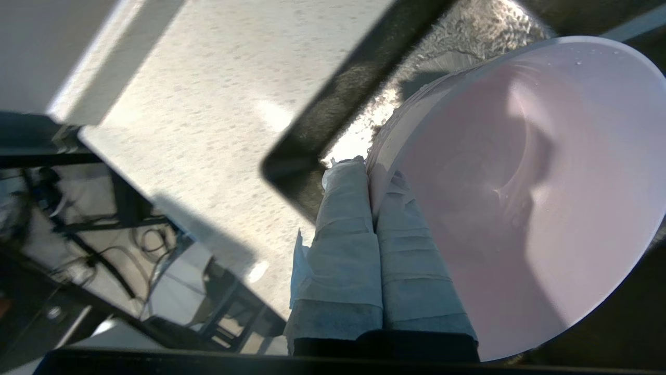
Along the camera's viewing axis, point x=265, y=127 is 0.326 m out.
The depth of point x=600, y=135 is 0.142 m.
Looking at point x=577, y=149 and point x=17, y=22, the one further back is point x=17, y=22.
The distance from the camera to point x=245, y=50 comes out to 0.316 m.
Relative to the camera, point x=284, y=271 sits at a depth of 0.343 m.
As far as I can tell, point x=345, y=21 is 0.302 m from the camera.
